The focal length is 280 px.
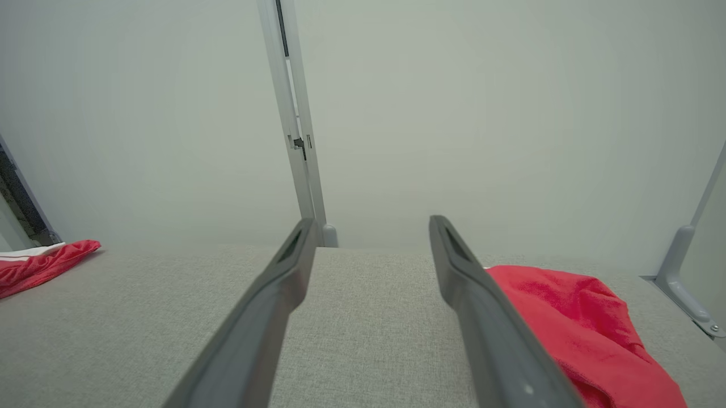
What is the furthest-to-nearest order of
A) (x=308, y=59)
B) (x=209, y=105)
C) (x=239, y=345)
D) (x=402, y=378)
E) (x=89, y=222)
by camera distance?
1. (x=89, y=222)
2. (x=209, y=105)
3. (x=308, y=59)
4. (x=402, y=378)
5. (x=239, y=345)

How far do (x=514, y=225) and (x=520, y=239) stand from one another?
48 millimetres

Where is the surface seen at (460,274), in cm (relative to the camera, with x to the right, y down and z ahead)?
(2.9, 2.1, 8.1)

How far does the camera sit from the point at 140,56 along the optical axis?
2.297ft

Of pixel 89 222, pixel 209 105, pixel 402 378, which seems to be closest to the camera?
pixel 402 378

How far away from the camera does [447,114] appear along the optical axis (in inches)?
25.31

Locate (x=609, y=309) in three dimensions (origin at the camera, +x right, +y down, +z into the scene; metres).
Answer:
(0.237, 0.103, 0.261)

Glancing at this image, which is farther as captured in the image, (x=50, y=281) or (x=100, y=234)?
(x=100, y=234)

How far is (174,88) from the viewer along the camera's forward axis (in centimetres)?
72.3

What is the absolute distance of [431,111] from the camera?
64.7 cm

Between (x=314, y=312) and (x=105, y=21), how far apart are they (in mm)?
909

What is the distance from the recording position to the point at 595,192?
2.168ft

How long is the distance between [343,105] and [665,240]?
2.907ft

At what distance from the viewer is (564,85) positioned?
0.581 metres

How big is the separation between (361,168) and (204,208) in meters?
0.523

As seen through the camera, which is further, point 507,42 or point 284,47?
point 284,47

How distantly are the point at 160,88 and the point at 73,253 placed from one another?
46.3 cm

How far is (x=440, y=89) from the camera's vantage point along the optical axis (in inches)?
24.56

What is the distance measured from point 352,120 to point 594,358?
61.0cm

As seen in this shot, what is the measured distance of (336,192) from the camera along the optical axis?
776mm

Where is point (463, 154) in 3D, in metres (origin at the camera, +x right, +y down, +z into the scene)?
(0.244, -0.115, 0.674)

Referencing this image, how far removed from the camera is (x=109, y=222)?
95.5 cm

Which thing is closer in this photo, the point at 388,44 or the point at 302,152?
the point at 388,44
